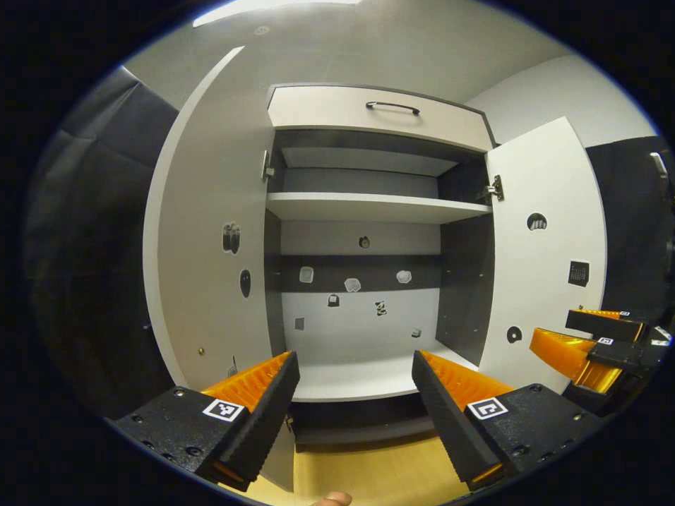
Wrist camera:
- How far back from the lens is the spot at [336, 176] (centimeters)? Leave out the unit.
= 33.0
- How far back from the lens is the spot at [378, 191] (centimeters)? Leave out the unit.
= 34.0
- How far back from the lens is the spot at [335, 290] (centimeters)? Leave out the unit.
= 34.1
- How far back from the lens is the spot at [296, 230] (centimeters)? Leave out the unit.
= 33.2
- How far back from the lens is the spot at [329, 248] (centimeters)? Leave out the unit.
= 33.7
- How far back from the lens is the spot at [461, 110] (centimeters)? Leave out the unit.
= 20.1
